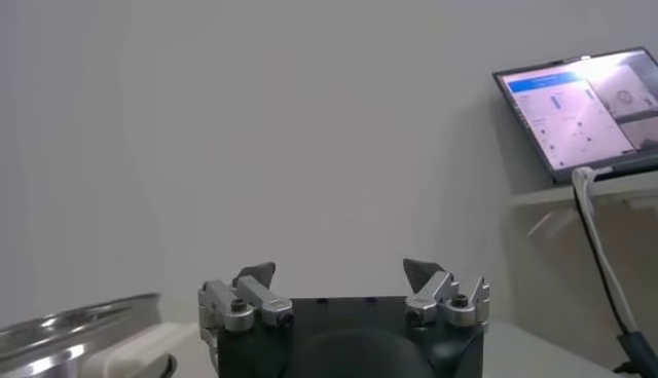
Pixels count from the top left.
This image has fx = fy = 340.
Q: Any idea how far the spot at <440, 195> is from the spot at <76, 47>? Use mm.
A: Around 709mm.
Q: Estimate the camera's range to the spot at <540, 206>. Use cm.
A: Around 57.1cm.
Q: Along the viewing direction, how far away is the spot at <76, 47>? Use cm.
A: Around 60.0cm.
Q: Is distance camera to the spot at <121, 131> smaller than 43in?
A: Yes.
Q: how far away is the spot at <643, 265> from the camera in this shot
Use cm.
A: Around 61.1cm.
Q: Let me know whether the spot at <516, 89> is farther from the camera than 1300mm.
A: No.
